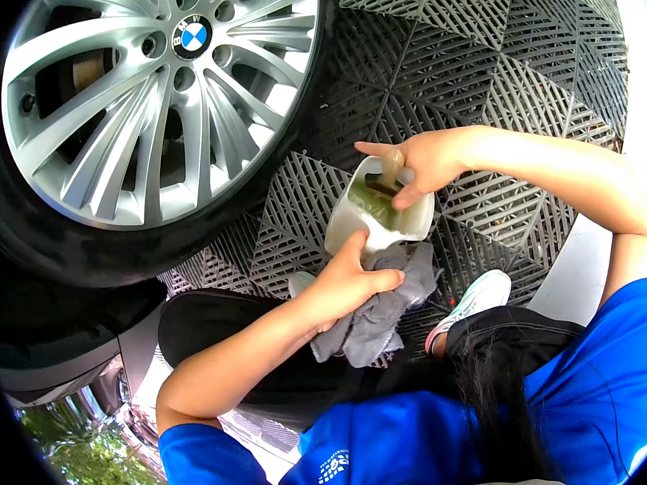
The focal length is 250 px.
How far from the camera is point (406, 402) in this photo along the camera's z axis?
216 mm

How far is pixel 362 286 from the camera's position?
0.232 metres

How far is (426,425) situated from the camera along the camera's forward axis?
0.171 meters

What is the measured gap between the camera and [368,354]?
0.266m

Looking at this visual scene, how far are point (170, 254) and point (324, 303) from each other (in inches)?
9.59

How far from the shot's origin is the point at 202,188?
1.109ft

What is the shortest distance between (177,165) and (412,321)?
0.594 meters

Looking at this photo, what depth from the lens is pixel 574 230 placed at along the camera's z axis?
32.7cm

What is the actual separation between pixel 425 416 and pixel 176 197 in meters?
0.407

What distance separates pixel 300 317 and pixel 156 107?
287 millimetres

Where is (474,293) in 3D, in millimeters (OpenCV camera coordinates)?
(312, 111, 445)

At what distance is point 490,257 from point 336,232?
34.9 centimetres

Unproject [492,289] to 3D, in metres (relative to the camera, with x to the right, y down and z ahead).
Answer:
(0.347, 0.104, 0.423)

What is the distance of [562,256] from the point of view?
0.350m

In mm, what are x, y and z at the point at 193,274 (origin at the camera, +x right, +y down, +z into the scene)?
(-481, 124, 828)

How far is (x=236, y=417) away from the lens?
112.8 centimetres

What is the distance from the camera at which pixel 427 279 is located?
10.90 inches

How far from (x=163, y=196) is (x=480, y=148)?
1.269 feet
